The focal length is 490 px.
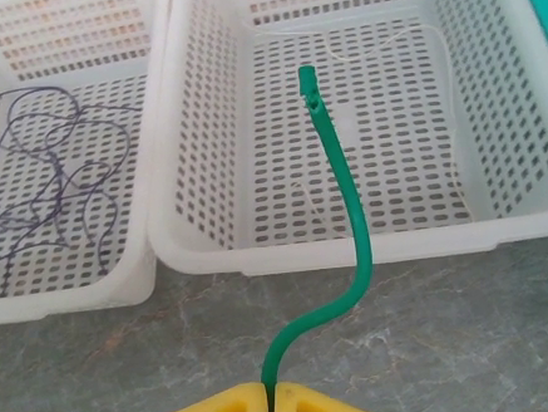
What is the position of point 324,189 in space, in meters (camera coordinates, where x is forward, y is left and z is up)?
(0.413, -0.042, 0.014)

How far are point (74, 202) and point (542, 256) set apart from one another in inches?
15.75

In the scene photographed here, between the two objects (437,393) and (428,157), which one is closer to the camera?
(437,393)

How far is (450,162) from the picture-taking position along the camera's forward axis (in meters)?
0.402

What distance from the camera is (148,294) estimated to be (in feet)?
1.275

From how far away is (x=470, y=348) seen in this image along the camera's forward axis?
333 mm

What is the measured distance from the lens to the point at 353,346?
0.350m

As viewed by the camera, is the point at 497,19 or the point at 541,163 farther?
the point at 497,19

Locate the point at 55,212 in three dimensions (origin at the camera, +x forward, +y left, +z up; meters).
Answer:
(0.458, 0.205, -0.007)

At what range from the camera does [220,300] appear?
38.9cm

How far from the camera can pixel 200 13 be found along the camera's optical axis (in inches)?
17.40

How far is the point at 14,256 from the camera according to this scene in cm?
44.3

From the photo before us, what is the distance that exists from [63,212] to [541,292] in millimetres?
407

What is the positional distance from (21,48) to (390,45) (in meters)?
0.386

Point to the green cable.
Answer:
(360, 255)

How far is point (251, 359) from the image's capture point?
0.360m

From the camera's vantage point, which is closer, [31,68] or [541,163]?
[541,163]

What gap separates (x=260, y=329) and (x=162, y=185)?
0.133 metres
